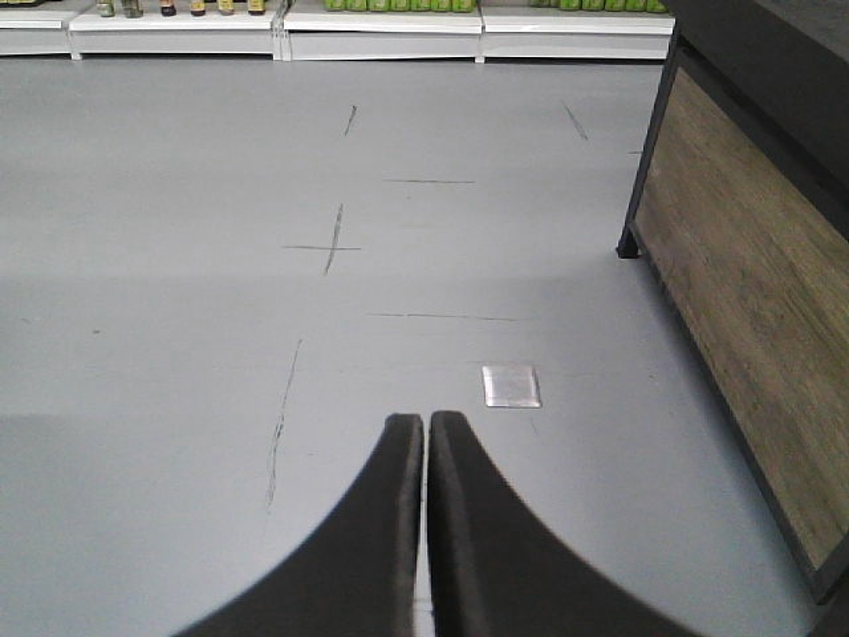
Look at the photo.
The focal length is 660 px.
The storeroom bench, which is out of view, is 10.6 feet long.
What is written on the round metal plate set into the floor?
The plate is square, with no visible writing.
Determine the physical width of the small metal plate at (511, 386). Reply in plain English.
The real-world width of the small metal plate at (511, 386) is close to 0.12 m.
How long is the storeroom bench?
10.6 feet
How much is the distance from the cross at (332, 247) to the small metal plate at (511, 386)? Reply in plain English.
The straight-line distance between the cross at (332, 247) and the small metal plate at (511, 386) is 0.70 m.
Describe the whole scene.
A wide, smooth grey floor with dark scuff lines and a small square metal plate fills most of the view. A dark-framed stand with wood panelling is on the right, and low white shelves holding bottles and rows of green items run along the back. Two dark gripper fingers reach in from the bottom edge.
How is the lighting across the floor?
The floor is lit fairly evenly, with soft shading and no harsh glare.
